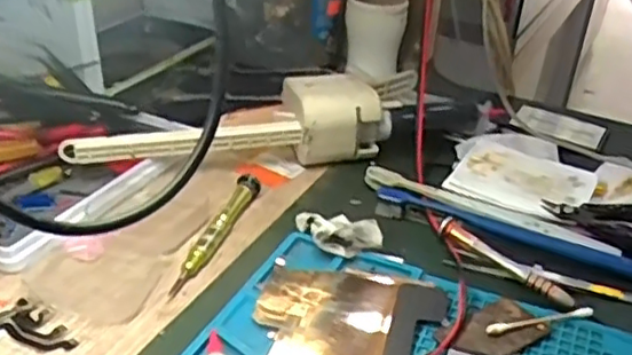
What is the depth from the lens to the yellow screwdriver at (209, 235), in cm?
45.4
